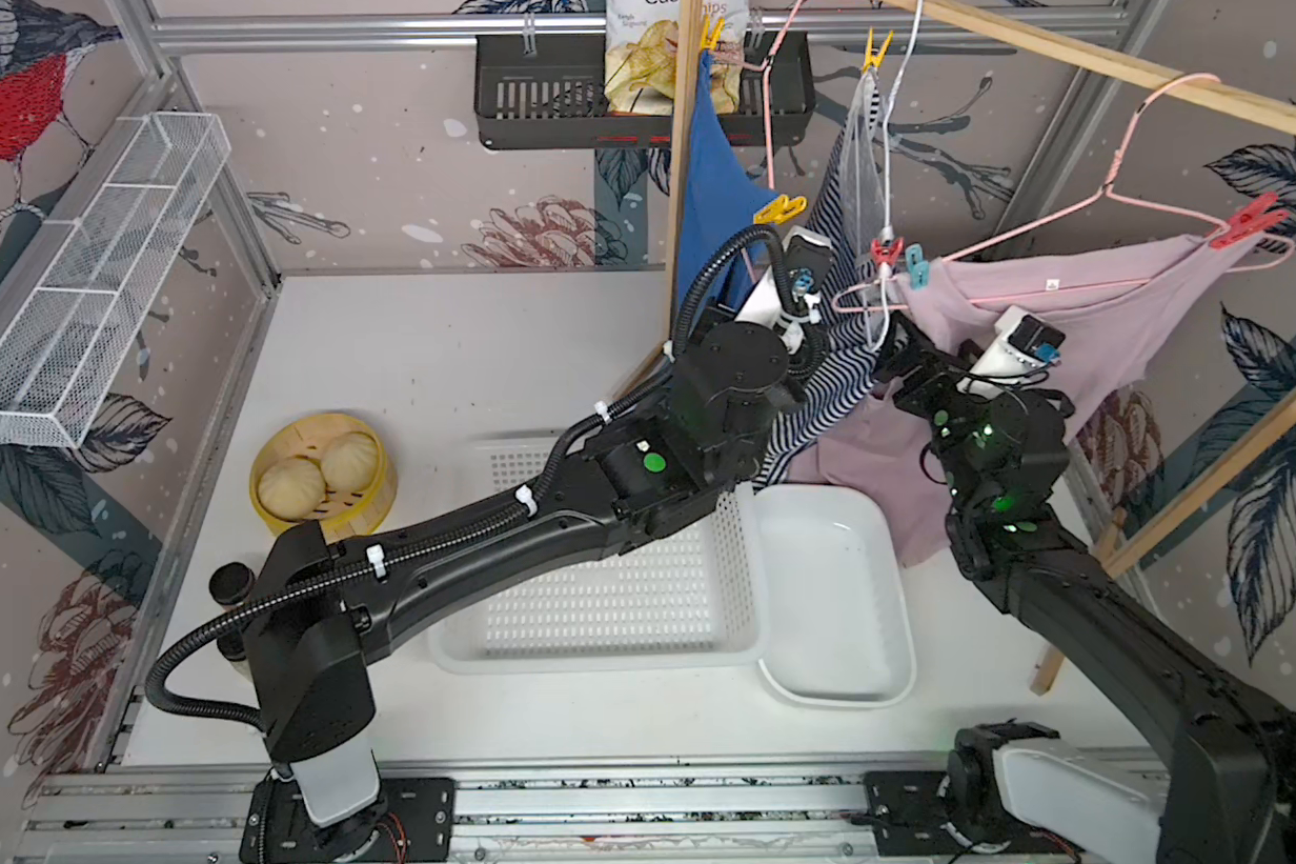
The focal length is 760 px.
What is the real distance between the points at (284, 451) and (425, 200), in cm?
43.2
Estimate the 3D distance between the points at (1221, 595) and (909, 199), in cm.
65.7
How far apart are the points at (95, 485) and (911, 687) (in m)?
0.91
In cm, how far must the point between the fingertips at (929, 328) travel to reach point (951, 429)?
14.2
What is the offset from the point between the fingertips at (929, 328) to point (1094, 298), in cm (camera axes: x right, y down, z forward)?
10.6, -2.7, -10.5
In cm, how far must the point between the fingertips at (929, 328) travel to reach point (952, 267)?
15.9
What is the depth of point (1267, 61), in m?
0.77
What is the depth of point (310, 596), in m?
0.42
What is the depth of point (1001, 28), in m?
0.58
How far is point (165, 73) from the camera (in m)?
0.97
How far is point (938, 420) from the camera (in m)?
0.72
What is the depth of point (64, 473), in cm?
82.2
